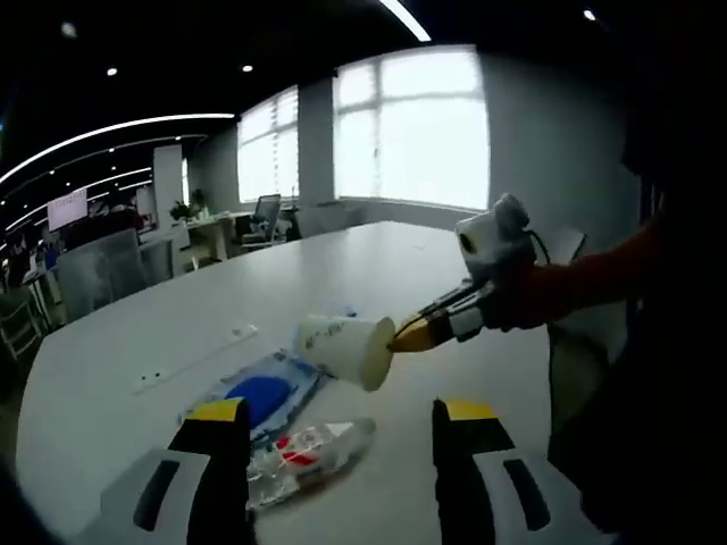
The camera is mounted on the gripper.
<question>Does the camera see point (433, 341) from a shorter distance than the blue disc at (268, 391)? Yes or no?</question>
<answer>yes</answer>
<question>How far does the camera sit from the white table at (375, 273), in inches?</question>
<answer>29.7 inches</answer>
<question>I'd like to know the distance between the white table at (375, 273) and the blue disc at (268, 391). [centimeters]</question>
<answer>51.3 centimeters</answer>
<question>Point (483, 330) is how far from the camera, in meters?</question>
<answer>0.458 meters</answer>
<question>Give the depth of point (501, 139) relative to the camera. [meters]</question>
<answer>1.365 meters</answer>
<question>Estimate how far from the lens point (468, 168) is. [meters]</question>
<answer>1.690 meters</answer>
